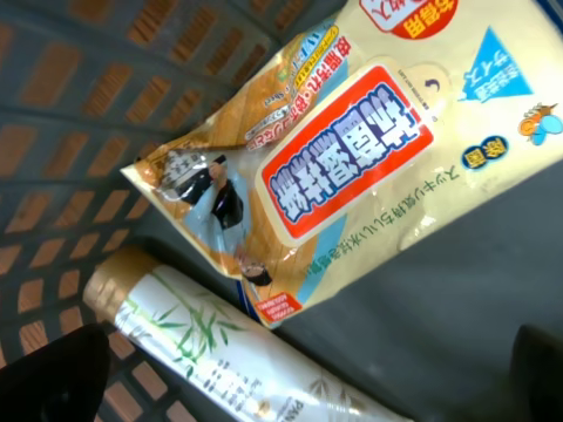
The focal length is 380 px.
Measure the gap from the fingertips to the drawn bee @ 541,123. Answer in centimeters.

approx. 14.5cm

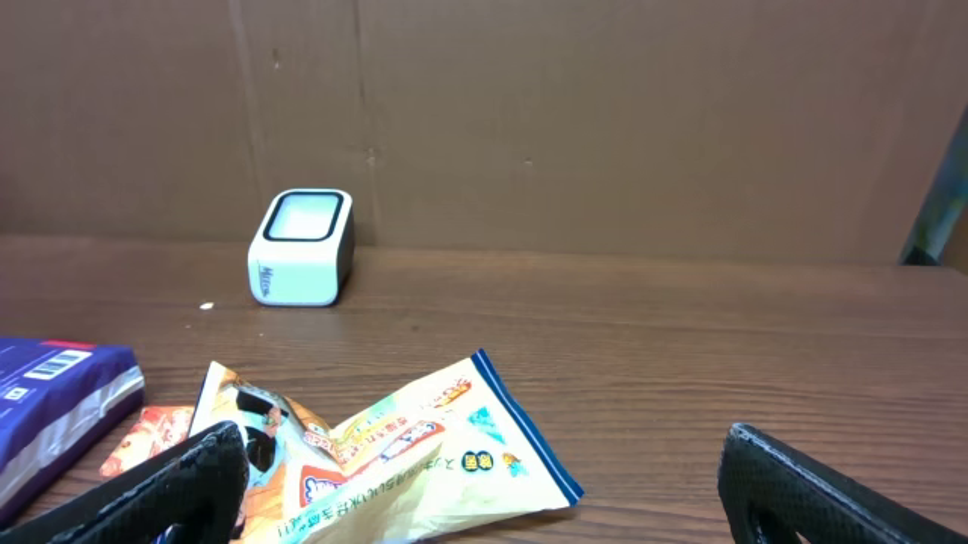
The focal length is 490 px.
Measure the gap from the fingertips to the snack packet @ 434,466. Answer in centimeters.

approx. 19.0cm

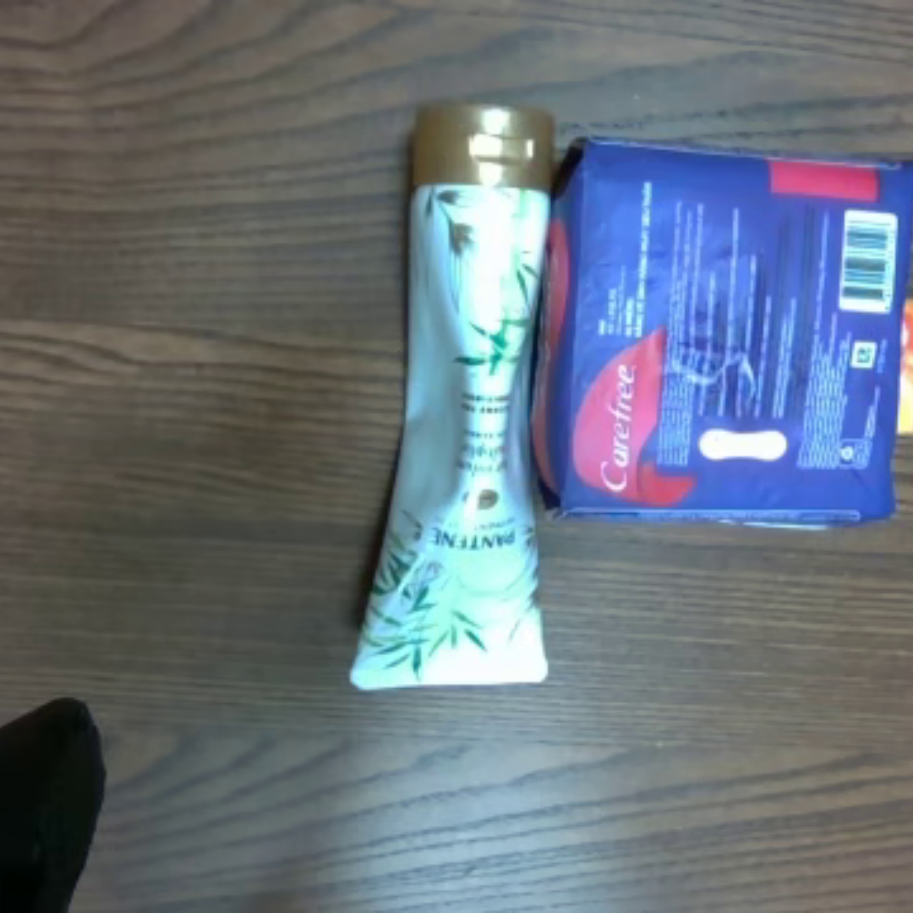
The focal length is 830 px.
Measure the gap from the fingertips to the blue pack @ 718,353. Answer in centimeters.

approx. 19.7cm

